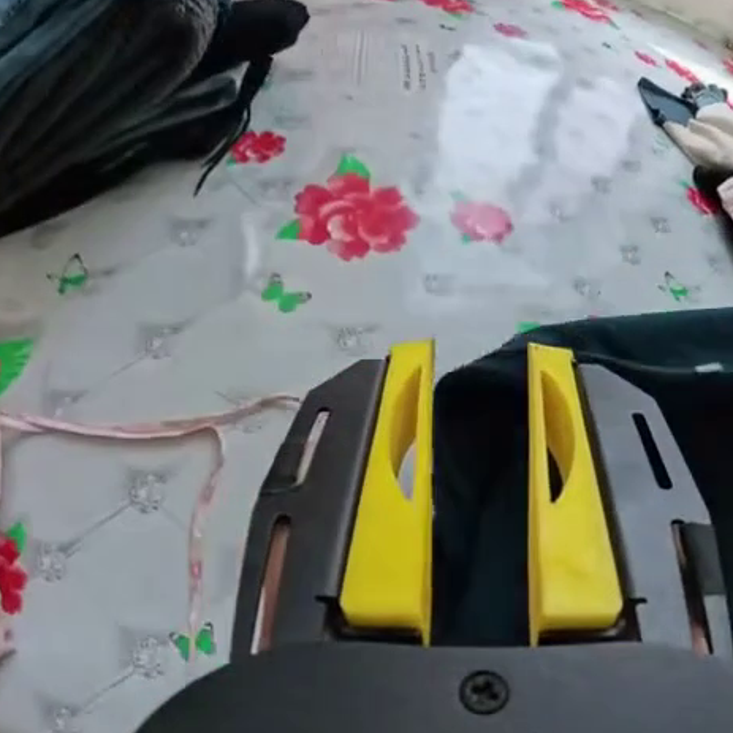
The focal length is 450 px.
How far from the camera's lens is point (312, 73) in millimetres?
682

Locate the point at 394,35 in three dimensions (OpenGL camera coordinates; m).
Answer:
(0.018, 0.682, -0.780)

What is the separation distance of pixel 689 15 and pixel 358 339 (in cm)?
220.9

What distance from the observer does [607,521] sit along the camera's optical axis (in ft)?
0.224

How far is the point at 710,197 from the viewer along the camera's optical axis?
0.647m

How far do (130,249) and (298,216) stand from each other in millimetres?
207

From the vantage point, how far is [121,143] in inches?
20.04

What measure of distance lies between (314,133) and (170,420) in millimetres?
441

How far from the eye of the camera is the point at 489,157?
61.7 centimetres

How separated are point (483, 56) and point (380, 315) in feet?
2.297

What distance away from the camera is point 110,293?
468 mm

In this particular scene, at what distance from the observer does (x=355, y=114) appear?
635 millimetres

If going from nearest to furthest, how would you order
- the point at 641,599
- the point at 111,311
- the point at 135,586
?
the point at 641,599 → the point at 135,586 → the point at 111,311

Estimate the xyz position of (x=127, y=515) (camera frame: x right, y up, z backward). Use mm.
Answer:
(-224, -132, -375)

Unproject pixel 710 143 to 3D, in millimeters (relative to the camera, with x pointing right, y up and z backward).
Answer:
(699, 485, -671)

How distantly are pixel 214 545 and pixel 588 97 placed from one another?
1.012 meters

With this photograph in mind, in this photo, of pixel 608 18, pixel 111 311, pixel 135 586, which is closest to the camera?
pixel 135 586

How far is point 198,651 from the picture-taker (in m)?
0.327

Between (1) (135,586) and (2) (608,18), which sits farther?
(2) (608,18)

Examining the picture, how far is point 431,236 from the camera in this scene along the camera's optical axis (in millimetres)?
534

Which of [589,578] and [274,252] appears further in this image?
[274,252]

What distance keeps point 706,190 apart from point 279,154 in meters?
0.784

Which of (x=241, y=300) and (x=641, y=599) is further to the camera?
(x=241, y=300)
